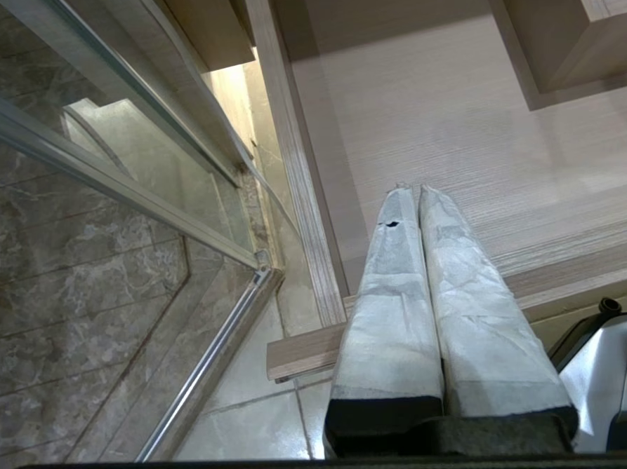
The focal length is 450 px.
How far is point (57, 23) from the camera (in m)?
0.29
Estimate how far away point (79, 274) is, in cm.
64.3
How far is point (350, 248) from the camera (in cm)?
41.8
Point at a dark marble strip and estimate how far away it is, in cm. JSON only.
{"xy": [21, 361], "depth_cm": 60.9}
